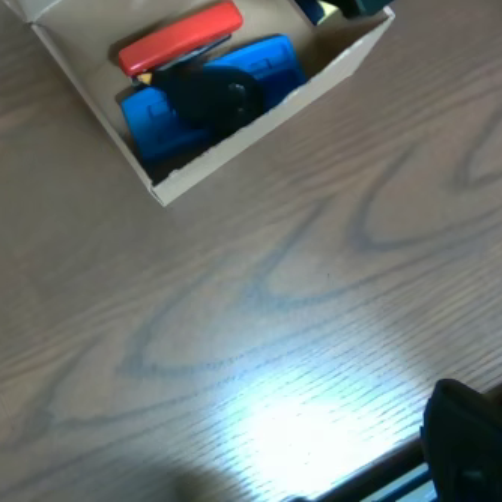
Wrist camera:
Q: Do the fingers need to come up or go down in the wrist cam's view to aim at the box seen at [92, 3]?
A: I'd say up.
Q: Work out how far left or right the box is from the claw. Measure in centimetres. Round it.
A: Close to 7 centimetres to the left.
